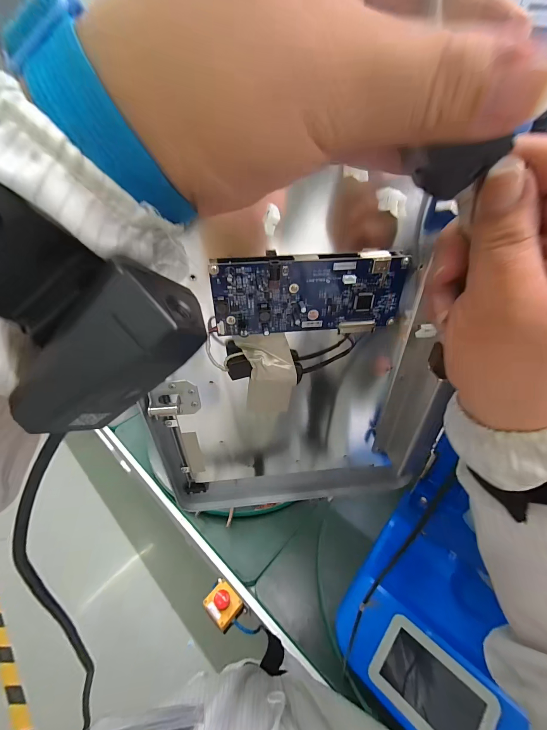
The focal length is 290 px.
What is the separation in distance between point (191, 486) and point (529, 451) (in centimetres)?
41.1

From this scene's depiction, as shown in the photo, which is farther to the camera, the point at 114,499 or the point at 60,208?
the point at 114,499

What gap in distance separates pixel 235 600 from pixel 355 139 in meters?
0.937

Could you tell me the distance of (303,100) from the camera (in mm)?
75

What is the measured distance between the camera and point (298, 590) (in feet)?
2.459

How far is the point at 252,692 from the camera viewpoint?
0.315 metres

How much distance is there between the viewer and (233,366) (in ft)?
0.944

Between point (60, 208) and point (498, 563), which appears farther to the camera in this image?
point (498, 563)

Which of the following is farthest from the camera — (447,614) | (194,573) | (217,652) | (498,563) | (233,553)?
(194,573)

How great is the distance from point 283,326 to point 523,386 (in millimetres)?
182

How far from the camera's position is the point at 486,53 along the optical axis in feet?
0.246

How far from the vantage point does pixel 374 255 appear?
0.252 metres

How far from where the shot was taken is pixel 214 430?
622 millimetres

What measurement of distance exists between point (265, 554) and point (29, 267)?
92.0 centimetres

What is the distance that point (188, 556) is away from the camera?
132.5cm

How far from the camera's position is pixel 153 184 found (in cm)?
9.6

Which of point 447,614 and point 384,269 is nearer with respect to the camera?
point 384,269

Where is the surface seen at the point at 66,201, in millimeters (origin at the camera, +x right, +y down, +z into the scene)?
(-57, -45, 82)

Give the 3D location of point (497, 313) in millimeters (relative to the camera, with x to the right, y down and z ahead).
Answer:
(101, -23, 133)

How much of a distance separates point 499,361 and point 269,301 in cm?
17.3

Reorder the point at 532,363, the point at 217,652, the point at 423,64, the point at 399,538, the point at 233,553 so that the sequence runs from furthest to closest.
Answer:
the point at 217,652 → the point at 233,553 → the point at 399,538 → the point at 532,363 → the point at 423,64

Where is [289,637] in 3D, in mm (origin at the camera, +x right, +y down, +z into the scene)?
(36, 629, 680)
